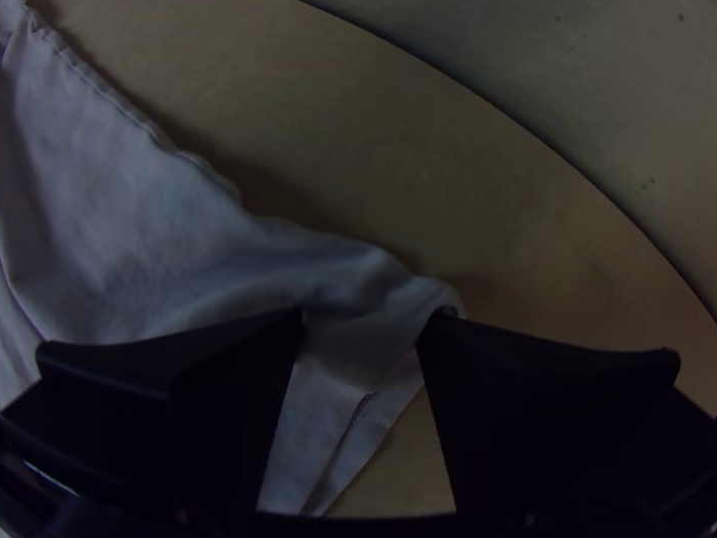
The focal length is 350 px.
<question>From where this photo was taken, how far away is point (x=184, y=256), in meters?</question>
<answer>0.113 meters</answer>
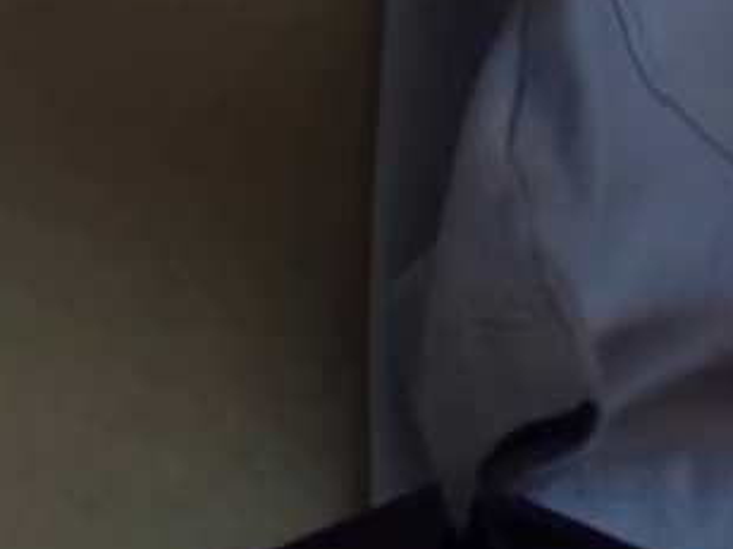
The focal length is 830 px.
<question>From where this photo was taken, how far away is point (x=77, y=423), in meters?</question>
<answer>0.201 meters</answer>
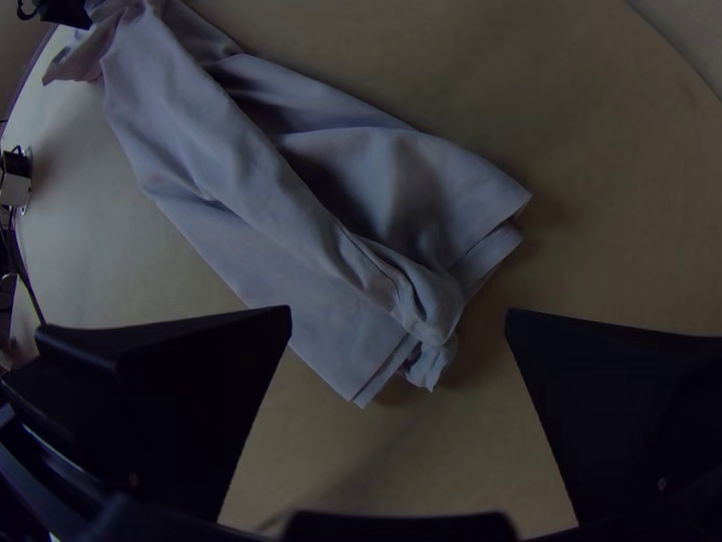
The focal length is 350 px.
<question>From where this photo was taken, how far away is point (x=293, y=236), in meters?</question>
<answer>0.206 meters</answer>
